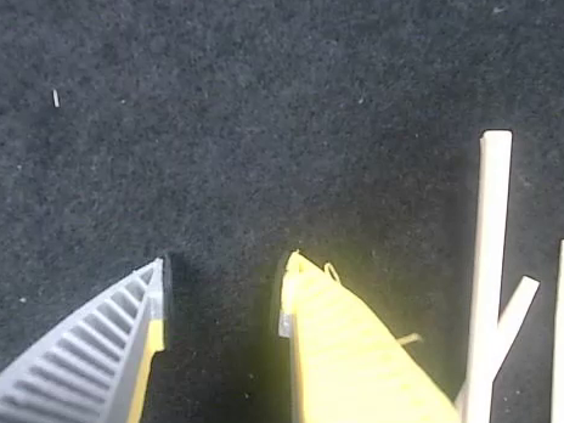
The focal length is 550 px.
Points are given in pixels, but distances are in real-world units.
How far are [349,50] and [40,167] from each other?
7.8 cm

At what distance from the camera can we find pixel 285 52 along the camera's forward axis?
129mm

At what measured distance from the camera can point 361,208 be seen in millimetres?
139

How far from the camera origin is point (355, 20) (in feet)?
0.429

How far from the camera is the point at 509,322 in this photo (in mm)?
151

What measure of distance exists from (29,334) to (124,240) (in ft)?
0.107

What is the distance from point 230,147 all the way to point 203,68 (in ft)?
0.063

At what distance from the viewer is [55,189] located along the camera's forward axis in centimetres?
12.6

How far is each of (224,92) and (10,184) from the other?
0.054 metres

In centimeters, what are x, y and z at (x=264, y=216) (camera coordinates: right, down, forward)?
(-0.4, 0.1, 13.5)

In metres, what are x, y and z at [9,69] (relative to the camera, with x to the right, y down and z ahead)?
(-0.062, -0.032, 0.120)

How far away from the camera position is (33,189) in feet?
0.411

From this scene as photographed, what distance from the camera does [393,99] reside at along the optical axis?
13.6 centimetres

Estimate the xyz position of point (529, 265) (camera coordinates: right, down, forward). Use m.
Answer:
(0.063, 0.014, 0.150)

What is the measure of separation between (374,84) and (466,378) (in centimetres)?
8.1

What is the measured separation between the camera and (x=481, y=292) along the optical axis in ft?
0.481

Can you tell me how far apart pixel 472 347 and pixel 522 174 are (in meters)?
0.046

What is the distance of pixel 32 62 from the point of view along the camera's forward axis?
121mm
